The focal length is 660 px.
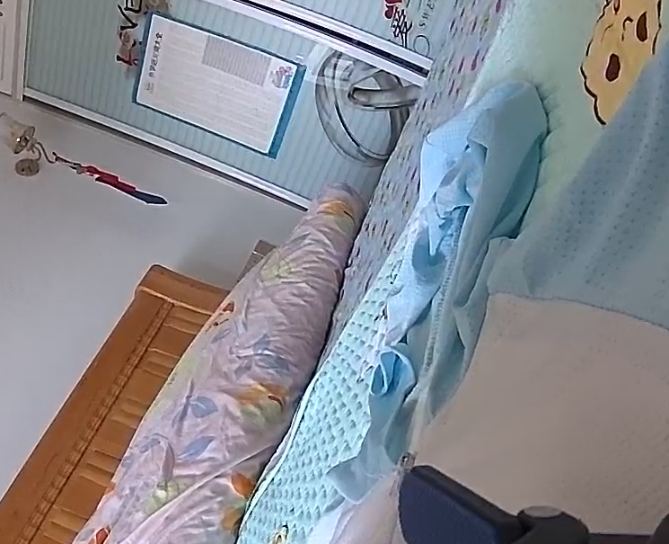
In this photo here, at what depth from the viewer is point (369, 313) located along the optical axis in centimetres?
76.9

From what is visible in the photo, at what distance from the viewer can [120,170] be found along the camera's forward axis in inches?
101.13

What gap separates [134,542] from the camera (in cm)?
91.8

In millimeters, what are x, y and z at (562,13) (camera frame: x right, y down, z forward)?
(141, -150, 362)

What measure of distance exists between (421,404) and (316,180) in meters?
2.389

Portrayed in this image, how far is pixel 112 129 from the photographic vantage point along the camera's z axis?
272.3 cm

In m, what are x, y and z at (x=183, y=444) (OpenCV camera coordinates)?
(-0.250, 0.292, 1.090)

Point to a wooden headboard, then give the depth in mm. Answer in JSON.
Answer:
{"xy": [92, 444], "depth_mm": 1542}

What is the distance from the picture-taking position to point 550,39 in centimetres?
37.7

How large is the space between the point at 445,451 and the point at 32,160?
251.6 cm

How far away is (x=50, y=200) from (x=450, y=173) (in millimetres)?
2180

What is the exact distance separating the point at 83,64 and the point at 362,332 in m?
2.268

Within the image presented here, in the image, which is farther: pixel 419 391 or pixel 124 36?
pixel 124 36

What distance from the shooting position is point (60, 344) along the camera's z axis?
1.909 m

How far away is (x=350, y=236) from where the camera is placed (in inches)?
60.57

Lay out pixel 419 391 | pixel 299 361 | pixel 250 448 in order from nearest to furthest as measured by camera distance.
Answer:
pixel 419 391 → pixel 250 448 → pixel 299 361

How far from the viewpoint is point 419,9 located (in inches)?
84.95

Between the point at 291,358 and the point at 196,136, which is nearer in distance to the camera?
the point at 291,358
